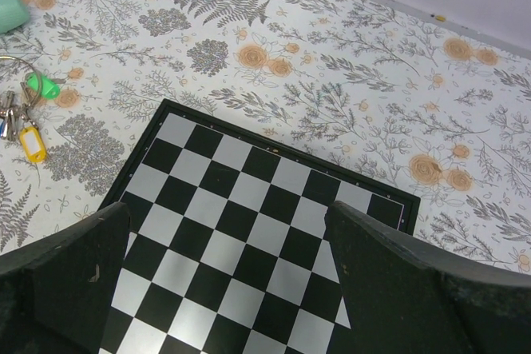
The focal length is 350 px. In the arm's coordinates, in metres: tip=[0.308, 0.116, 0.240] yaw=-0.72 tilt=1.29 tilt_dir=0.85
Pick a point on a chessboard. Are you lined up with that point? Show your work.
Chessboard: at (229, 288)
Spot straight below the gripper: (229, 270)
Gap right in the picture ≈ 0.001 m
Gap up in the picture ≈ -0.018 m
Picture right, in the arm's axes = (cos(yaw), sin(yaw)) = (cos(-0.72), sin(-0.72)) = (0.752, -0.659)
Picture up, in the arm's axes = (-sin(yaw), cos(yaw)) = (0.659, 0.752)
Move = gap right · picture right + gap up · picture up = 0.001 · (0.752, -0.659) + (-0.018) · (0.659, 0.752) = (-0.011, -0.014) m
Target = tip + move = (0.308, 0.116) + (-0.011, -0.014) = (0.297, 0.102) m
Distance to move = √((-0.011)² + (-0.014)²) = 0.018 m
Lined up (within 0.02 m)? 0.018 < 0.02, so yes
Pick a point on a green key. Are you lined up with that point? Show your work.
Green key: at (50, 88)
Spot straight below the gripper: (229, 270)
Gap right in the picture ≈ -0.230 m
Gap up in the picture ≈ 0.228 m
Picture right, in the arm's axes = (cos(yaw), sin(yaw)) = (cos(-0.72), sin(-0.72)) = (0.752, -0.659)
Picture up, in the arm's axes = (-sin(yaw), cos(yaw)) = (0.659, 0.752)
Move = gap right · picture right + gap up · picture up = -0.230 · (0.752, -0.659) + 0.228 · (0.659, 0.752) = (-0.023, 0.323) m
Target = tip + move = (0.308, 0.116) + (-0.023, 0.323) = (0.285, 0.439) m
Distance to move = √((-0.023)² + 0.323²) = 0.324 m
Lined up (within 0.02 m)? 0.324 ≥ 0.02, so no
